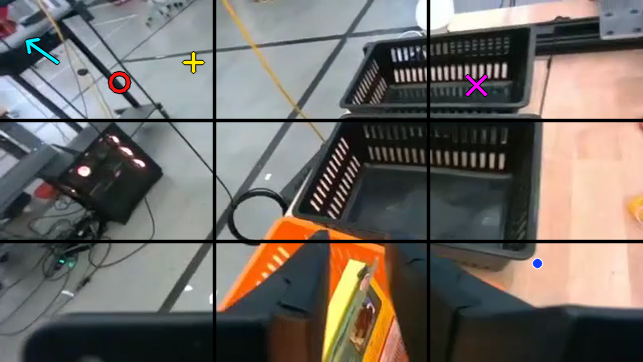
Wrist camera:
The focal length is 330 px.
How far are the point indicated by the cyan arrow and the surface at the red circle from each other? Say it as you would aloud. Sixty-eight centimetres.
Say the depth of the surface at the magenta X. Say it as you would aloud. Thirty-three centimetres.
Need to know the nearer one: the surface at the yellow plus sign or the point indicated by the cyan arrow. The point indicated by the cyan arrow.
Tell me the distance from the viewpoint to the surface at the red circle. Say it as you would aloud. Two hundred seventy-one centimetres.
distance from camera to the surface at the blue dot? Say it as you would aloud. Thirty-five centimetres.
